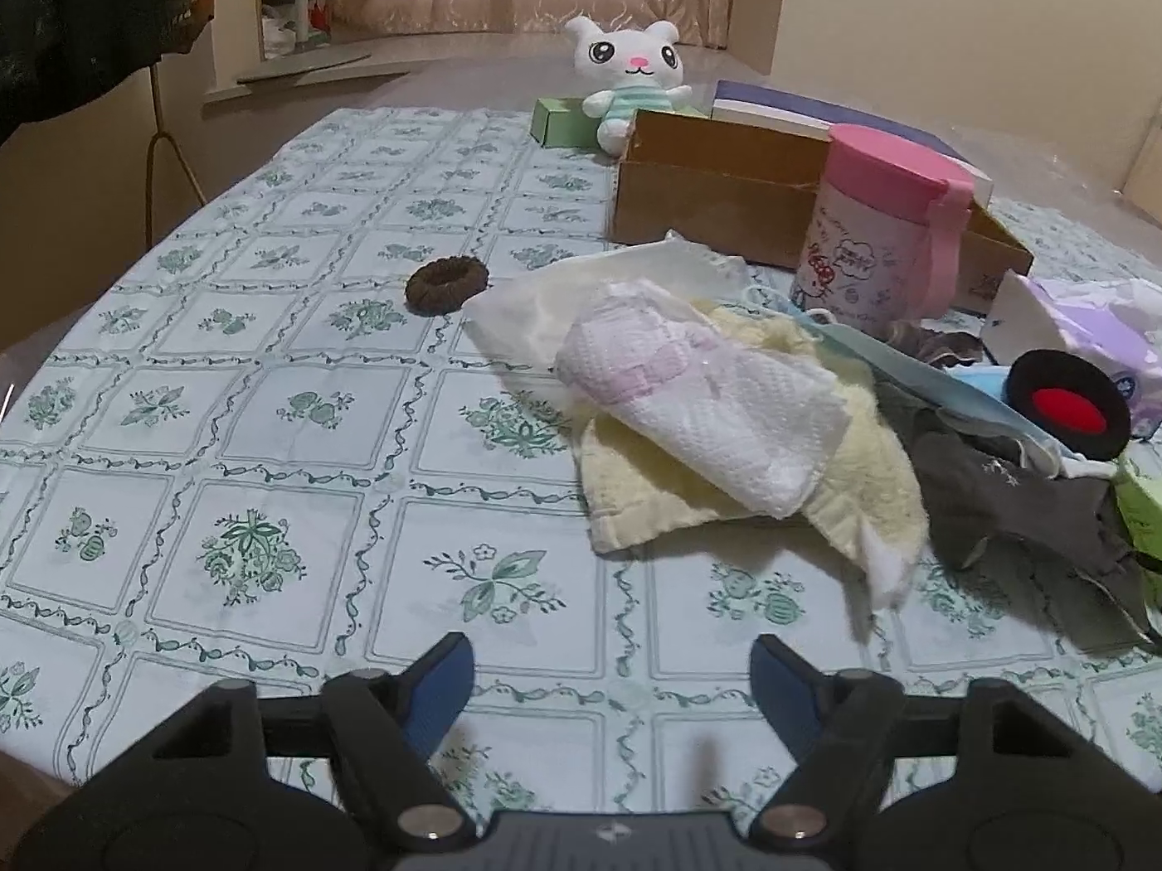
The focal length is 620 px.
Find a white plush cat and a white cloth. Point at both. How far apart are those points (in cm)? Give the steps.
White plush cat: at (639, 72), depth ≈ 53.7 cm
White cloth: at (755, 419), depth ≈ 22.5 cm
Difference across the image ≈ 41.3 cm
Depth difference = 53.7 - 22.5 = 31.2 cm
Total distance = √(difference across the image² + depth difference²) = √(41.3² + 31.2²) = 51.8 cm
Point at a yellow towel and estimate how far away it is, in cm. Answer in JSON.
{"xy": [866, 505], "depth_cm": 24.1}
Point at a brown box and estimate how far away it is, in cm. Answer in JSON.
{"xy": [736, 188], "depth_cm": 38.8}
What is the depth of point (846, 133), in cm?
28.5
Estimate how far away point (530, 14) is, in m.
1.643
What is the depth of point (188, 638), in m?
0.191
